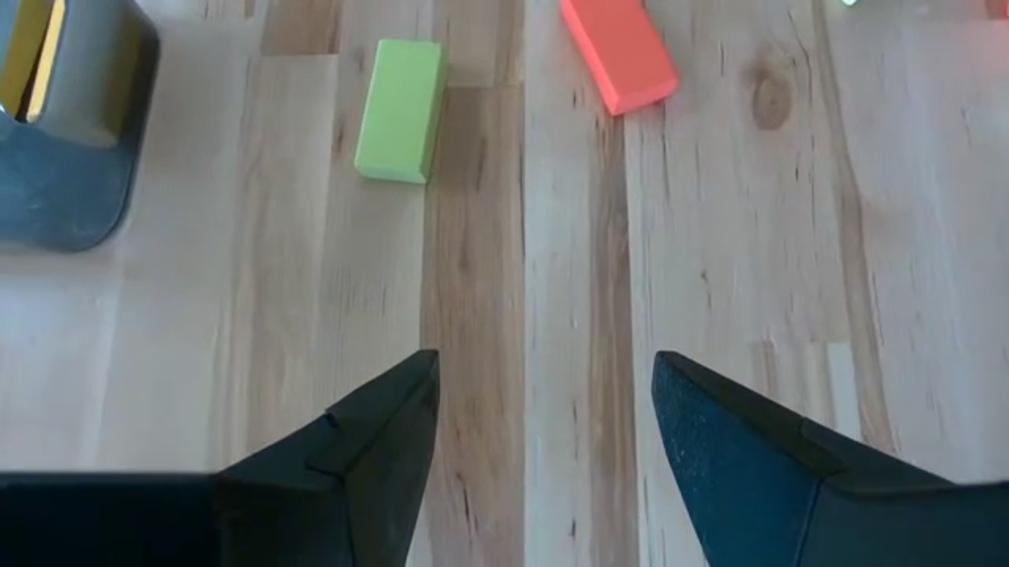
> what length is the light green cube @ (407, 77)
6.2 cm
> Is the light green cube @ (407, 77)'s width under 5 cm? Yes or no?
yes
> Kindly provide the distance between the light green cube @ (407, 77) and the red block @ (618, 40).
9.2 cm
> Let me know the depth of the red block @ (618, 40).
21.7 cm
